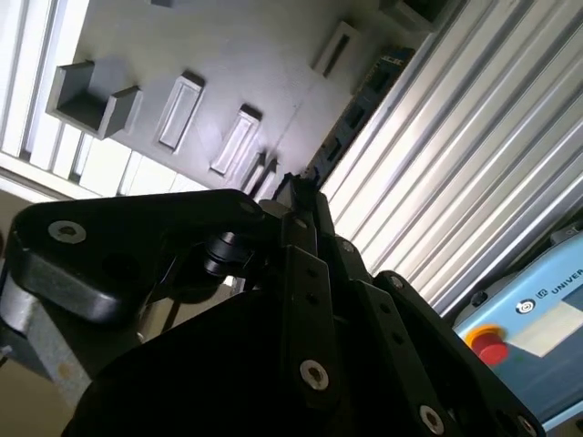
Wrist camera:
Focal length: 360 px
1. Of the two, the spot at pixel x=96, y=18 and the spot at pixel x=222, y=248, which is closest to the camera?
The spot at pixel x=222, y=248
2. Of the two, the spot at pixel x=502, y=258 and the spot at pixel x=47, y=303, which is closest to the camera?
The spot at pixel x=47, y=303
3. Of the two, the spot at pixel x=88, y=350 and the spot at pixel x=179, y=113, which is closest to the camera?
The spot at pixel x=88, y=350
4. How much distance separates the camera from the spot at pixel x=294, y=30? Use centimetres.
24.5 centimetres
